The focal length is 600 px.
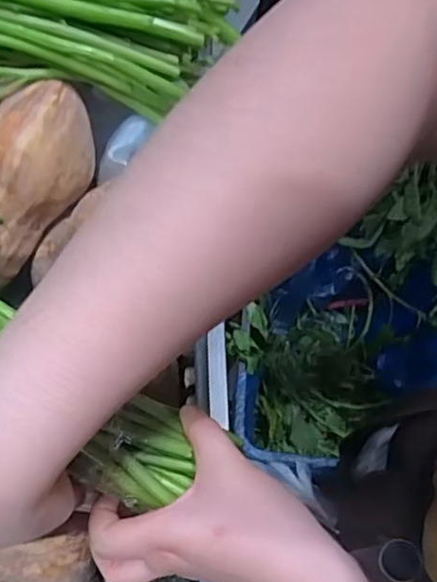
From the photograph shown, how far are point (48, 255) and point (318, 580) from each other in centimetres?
29.8

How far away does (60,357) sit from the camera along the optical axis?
19.6cm

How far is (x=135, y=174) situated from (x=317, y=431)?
3.268 feet

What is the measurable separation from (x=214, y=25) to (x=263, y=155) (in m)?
0.33

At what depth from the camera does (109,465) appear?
0.959 feet

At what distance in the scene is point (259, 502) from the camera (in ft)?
0.89

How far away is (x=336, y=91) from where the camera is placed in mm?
191

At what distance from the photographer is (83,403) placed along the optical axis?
198 millimetres

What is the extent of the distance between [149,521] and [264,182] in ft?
0.59

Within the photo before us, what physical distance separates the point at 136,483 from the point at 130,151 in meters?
0.24

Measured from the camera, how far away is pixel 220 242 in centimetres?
19.6

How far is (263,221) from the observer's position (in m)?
0.20

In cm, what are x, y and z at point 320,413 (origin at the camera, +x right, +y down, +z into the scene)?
(19.4, 24.1, 114.8)

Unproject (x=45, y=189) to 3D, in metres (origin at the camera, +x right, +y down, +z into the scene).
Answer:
(-0.119, -0.066, 0.418)

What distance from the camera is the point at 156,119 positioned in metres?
0.45

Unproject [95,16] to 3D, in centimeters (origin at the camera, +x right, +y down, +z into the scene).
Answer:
(-8.2, -17.3, 41.9)

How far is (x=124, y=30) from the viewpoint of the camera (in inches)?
16.99

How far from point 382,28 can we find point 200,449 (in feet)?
0.65
